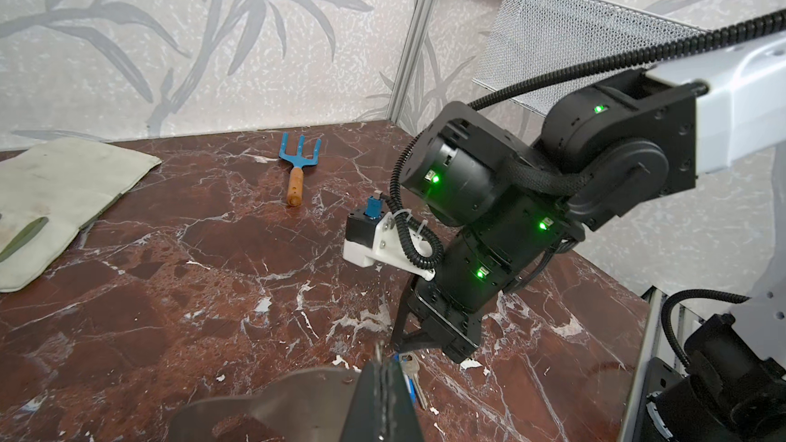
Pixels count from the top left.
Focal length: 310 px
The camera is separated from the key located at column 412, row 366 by 33 centimetres.
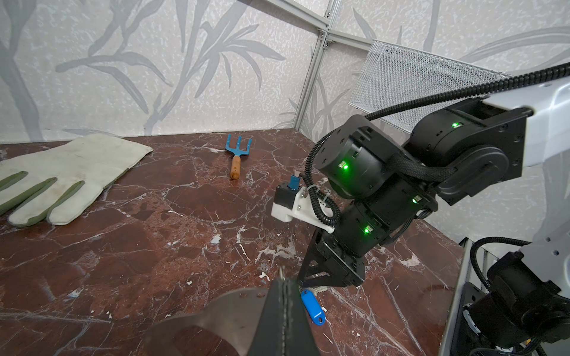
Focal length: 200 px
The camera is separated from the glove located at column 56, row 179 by 33 centimetres.
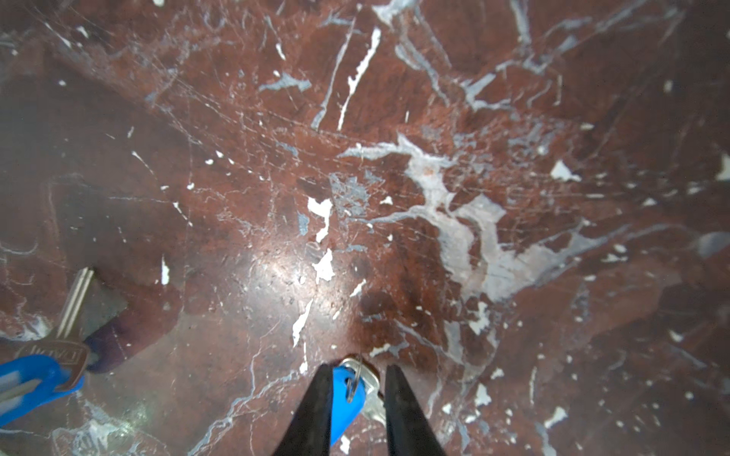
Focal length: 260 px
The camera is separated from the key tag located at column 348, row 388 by 11 centimetres.
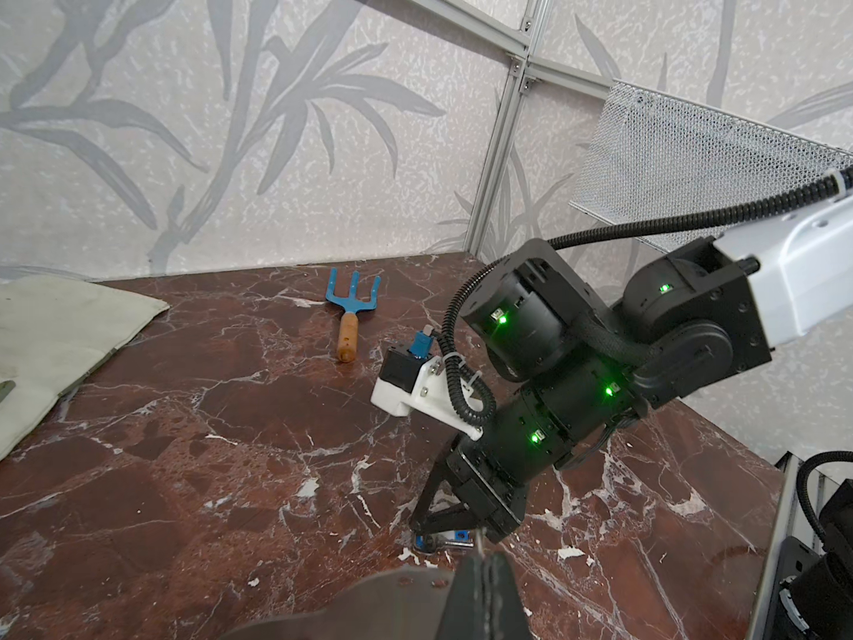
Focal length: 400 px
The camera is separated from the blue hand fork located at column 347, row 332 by 50 centimetres.
